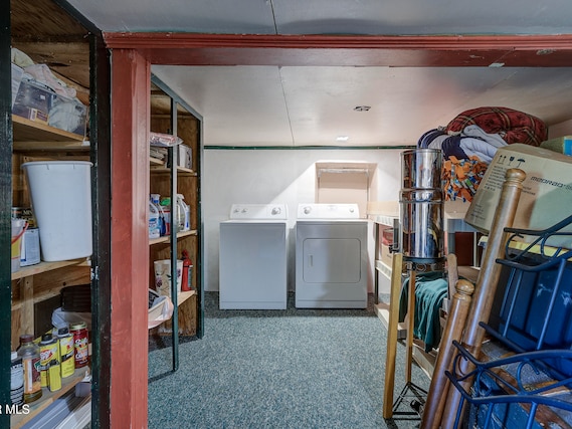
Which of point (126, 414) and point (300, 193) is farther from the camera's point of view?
point (300, 193)

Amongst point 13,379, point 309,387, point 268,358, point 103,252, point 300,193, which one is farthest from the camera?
point 300,193

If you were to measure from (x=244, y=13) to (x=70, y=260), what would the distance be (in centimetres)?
112

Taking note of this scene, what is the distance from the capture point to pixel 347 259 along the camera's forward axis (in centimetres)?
313

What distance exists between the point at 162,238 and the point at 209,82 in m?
1.00

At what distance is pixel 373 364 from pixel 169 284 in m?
1.54

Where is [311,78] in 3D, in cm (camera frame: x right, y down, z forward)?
(14, -75, 164)

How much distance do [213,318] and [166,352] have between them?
638 millimetres

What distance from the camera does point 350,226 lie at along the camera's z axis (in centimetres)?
313

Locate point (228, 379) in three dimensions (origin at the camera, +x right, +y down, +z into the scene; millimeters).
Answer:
(-369, 1078, 1970)

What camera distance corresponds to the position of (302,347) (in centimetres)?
237

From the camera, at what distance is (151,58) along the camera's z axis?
49.9 inches

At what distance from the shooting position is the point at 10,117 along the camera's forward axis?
0.88 m

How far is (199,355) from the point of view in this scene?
229cm

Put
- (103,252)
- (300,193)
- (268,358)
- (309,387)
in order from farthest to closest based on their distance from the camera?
1. (300,193)
2. (268,358)
3. (309,387)
4. (103,252)

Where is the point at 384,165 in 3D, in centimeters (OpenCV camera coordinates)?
(120, -60, 357)

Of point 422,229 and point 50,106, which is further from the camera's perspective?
point 422,229

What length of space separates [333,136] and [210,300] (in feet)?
7.49

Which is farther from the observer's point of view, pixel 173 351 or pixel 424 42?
pixel 173 351

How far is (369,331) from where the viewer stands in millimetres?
2625

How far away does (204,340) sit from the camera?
253cm

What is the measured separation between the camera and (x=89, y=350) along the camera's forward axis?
145 centimetres

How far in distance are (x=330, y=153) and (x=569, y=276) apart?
3.00 metres
